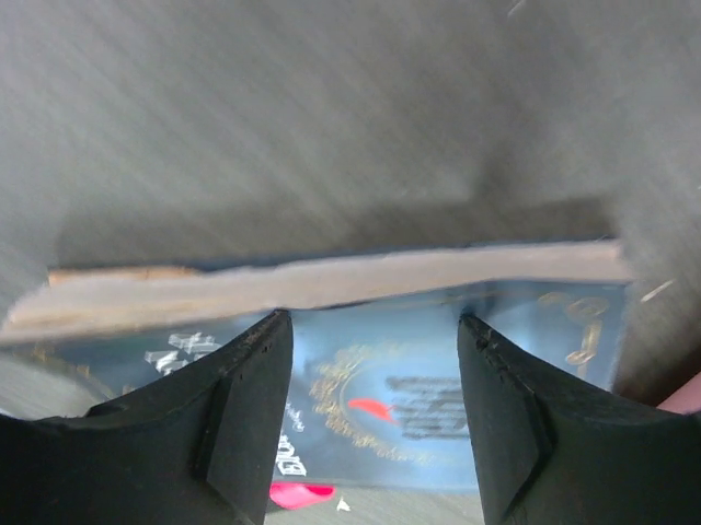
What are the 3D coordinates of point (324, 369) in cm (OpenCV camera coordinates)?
(-0.9, 3.9, 17.4)

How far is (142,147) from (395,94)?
0.079 meters

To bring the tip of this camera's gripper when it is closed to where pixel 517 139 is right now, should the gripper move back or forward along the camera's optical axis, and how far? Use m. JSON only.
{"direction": "back", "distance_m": 0.028}

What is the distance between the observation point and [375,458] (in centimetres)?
21.4

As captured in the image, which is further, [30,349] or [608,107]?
[30,349]

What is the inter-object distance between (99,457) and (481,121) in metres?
0.108

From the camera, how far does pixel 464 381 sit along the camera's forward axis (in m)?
0.134

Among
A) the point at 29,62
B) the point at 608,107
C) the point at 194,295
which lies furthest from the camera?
the point at 194,295

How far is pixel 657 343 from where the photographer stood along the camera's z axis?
159mm

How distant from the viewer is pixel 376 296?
0.149 metres

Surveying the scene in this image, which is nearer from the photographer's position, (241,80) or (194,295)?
(241,80)

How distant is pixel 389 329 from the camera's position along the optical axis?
0.155m

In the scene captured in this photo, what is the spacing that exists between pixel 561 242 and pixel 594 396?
0.071 m

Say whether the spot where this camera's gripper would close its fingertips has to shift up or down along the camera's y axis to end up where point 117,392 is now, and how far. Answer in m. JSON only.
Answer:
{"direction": "down", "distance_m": 0.035}

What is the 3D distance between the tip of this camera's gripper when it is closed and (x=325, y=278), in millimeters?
24

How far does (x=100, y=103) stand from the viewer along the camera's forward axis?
5.48 inches

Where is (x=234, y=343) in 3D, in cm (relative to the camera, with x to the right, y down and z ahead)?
(-2.7, 2.0, 11.5)

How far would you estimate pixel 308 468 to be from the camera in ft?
0.764

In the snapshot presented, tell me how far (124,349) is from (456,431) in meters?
0.130

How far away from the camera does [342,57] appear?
11.7 cm

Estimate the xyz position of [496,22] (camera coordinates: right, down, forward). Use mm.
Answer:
(33, -54, 104)

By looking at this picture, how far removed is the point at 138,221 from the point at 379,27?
0.350 feet

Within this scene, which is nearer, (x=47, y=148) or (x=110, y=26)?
(x=110, y=26)

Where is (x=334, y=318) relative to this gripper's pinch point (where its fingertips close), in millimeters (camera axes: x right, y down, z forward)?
(-13, 0, 7)

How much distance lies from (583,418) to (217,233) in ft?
0.432

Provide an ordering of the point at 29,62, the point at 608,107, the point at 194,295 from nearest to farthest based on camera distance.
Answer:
the point at 608,107, the point at 29,62, the point at 194,295

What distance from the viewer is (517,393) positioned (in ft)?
0.273
